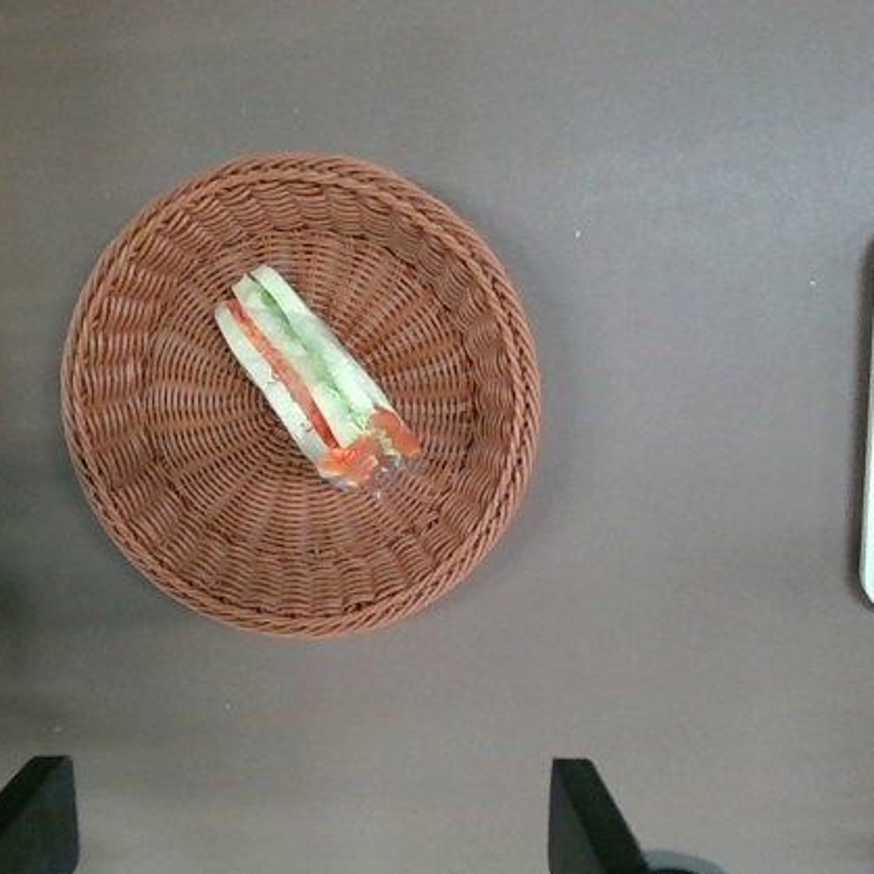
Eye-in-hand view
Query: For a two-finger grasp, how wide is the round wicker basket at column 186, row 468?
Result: 11.3 in.
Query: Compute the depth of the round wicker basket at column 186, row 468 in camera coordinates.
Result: 21.4 in.
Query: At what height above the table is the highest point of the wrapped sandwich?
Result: 5.0 in.
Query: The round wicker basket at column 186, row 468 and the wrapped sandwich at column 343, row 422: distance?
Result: 6.5 in.
